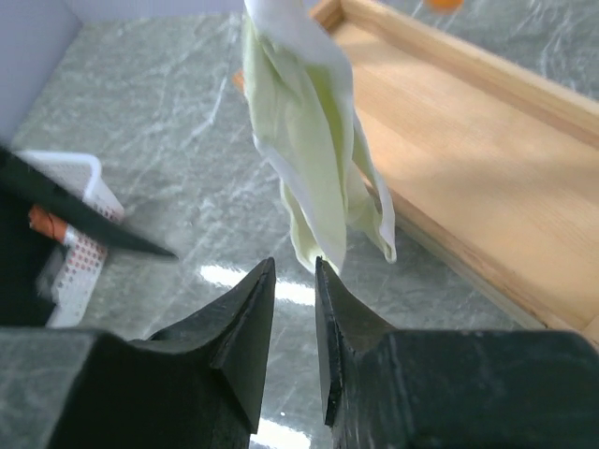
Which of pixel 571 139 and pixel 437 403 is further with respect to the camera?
pixel 571 139

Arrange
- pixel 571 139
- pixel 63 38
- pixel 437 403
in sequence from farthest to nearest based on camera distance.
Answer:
1. pixel 63 38
2. pixel 571 139
3. pixel 437 403

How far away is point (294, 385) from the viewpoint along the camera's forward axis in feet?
1.370

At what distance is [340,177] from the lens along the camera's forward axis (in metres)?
0.220

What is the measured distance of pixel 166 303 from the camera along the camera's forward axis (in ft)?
1.656

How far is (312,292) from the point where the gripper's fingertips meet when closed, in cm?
31.4

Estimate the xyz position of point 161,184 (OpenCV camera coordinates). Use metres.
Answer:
(-0.235, -0.061, 0.594)

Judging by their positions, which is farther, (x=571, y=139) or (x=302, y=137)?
(x=571, y=139)

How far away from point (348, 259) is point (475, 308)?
15.3cm

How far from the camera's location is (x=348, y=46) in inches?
23.39

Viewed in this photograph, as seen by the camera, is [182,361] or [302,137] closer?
[182,361]

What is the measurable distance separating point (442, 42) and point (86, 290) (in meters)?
0.600

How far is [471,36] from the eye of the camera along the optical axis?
54.4 cm

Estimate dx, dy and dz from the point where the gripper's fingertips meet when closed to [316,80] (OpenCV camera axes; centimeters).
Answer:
(1.0, -9.1, 3.9)

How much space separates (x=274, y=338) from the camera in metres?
0.445

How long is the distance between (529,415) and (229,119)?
627 millimetres

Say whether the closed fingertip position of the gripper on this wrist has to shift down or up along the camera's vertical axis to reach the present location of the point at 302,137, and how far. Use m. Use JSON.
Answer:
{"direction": "up", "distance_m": 0.063}

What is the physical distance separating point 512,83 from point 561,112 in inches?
2.59

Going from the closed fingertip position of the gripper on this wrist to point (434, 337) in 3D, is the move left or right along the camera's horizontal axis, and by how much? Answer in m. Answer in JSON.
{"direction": "right", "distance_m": 0.017}

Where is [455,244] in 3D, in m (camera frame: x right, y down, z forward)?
(0.154, 0.023, 0.379)

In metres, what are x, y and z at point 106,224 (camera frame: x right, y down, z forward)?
(-0.128, 0.001, 0.233)

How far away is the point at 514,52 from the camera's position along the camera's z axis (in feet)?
1.683

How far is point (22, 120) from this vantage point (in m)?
0.778

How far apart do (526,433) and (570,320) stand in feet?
1.395

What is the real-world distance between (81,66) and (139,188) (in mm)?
406

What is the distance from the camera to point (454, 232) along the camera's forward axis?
1.412 ft

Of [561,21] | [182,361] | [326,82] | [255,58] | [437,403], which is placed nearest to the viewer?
[437,403]
